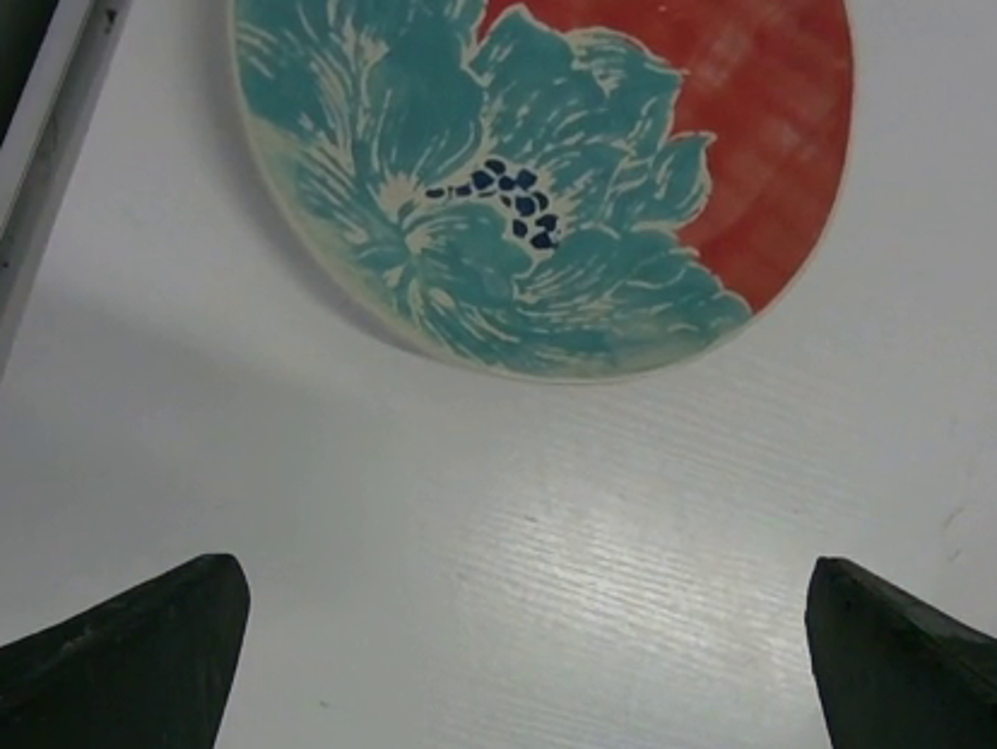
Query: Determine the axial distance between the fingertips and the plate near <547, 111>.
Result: 22.0 centimeters in the pointing direction.
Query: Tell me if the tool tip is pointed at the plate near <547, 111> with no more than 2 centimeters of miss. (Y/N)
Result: N
